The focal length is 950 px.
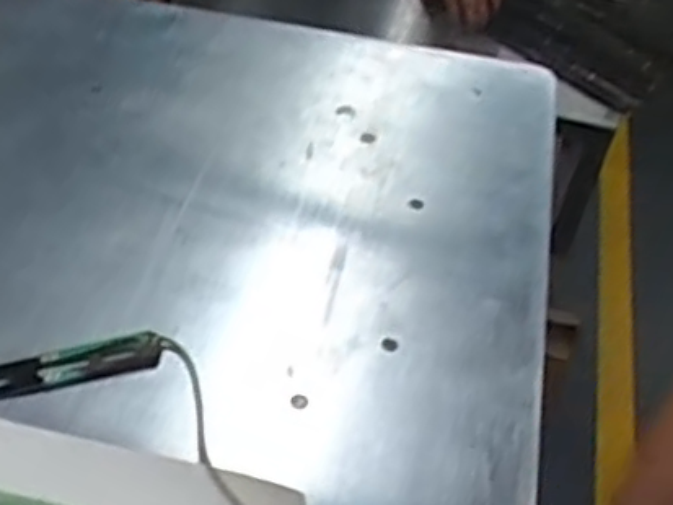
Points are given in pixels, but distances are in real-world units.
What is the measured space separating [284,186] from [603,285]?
0.78 meters

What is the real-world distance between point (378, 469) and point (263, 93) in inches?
12.73

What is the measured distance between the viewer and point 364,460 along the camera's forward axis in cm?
50.6

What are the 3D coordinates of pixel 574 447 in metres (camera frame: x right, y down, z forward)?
(0.330, 0.270, 1.336)

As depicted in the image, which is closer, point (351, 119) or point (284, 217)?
point (284, 217)

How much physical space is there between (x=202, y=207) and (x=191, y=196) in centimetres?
1.3

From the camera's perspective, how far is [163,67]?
73.0 centimetres

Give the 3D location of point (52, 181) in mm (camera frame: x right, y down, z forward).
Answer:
(-191, -48, 633)

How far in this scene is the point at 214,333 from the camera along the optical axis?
0.56 meters

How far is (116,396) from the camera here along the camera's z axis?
0.53m

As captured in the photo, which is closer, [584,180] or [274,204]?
[274,204]

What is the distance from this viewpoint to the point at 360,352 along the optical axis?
1.847 feet

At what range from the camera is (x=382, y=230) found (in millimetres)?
618

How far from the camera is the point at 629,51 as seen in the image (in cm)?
120.0

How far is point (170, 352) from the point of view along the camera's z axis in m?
0.55

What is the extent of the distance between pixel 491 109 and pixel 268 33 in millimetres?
184

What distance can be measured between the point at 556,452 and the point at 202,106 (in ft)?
2.77

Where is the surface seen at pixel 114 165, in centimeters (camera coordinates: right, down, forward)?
(-15.2, -6.0, 64.5)

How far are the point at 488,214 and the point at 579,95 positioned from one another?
60.0 cm

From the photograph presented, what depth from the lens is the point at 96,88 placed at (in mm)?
699

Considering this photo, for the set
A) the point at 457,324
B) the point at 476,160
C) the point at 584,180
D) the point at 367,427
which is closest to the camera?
the point at 367,427

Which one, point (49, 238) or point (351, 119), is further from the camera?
point (351, 119)

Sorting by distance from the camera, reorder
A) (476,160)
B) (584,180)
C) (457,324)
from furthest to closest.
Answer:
(584,180)
(476,160)
(457,324)
